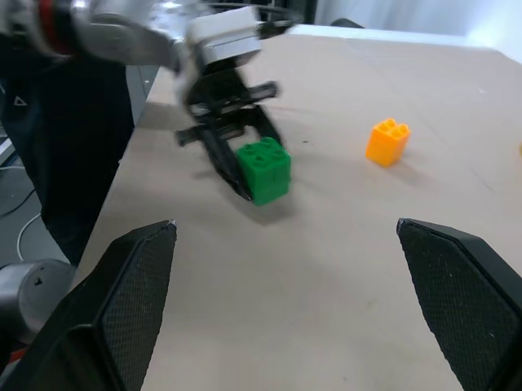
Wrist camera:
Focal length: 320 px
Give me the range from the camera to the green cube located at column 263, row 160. 26 cm
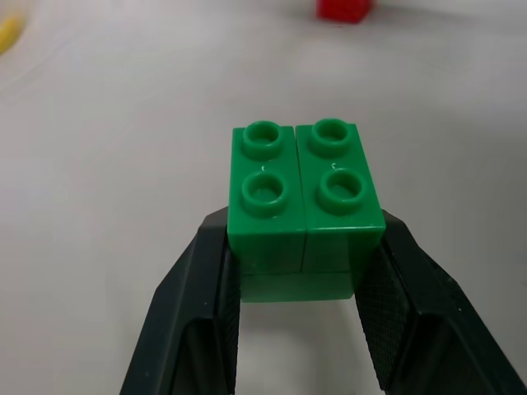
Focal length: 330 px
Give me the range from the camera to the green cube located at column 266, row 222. 7 cm
